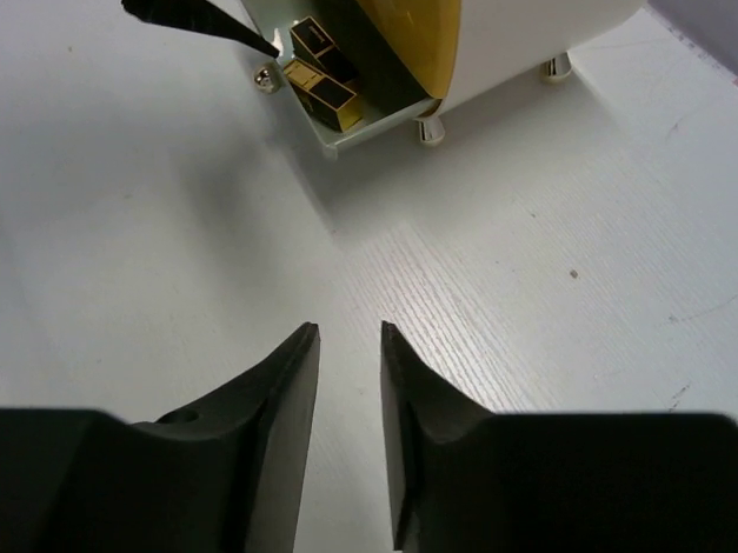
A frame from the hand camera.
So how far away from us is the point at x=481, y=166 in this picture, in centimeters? 38.3 cm
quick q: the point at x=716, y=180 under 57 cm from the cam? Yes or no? yes
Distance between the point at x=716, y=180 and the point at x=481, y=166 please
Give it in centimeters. 18.3 cm
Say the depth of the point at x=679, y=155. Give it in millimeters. 372 mm
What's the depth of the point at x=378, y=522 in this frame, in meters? 0.296 m
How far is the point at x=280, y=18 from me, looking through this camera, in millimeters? 381 mm
